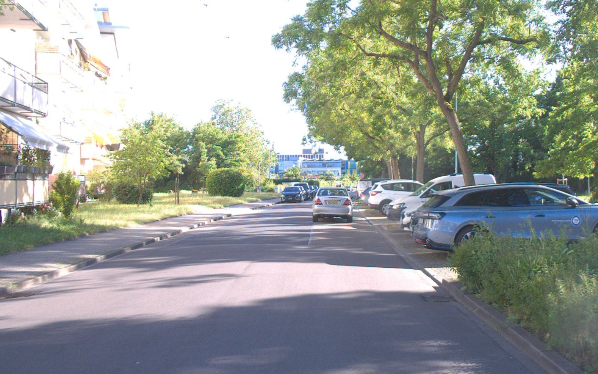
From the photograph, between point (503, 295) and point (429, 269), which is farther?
point (429, 269)

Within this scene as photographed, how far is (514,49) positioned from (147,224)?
1573 centimetres

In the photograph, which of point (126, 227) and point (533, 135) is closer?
point (126, 227)

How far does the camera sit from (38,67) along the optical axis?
29139mm

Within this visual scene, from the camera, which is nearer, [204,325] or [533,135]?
[204,325]

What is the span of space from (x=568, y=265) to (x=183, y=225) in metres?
20.5

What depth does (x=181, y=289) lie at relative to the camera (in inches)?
383

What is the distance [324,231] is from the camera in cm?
2211

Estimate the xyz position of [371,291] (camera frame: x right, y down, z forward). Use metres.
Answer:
(1.13, 1.55, 9.50)

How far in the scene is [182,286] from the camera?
9962 mm

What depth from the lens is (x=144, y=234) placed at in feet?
67.7

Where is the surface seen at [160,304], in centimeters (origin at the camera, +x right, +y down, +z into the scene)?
(-187, 152, 836)

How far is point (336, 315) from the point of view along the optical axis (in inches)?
301

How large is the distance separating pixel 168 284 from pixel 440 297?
174 inches

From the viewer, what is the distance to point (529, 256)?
294 inches

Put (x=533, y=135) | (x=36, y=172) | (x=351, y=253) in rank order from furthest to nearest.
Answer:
(x=533, y=135) → (x=36, y=172) → (x=351, y=253)

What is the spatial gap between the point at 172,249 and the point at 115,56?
60644mm

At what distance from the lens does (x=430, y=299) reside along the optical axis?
30.1ft

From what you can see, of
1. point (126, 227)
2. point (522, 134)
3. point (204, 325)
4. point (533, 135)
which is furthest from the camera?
point (533, 135)

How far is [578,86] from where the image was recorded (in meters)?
9.36

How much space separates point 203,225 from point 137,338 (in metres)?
19.6

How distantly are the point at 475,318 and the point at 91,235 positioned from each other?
45.7ft

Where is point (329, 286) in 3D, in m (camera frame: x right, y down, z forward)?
(0.50, 1.54, 9.96)
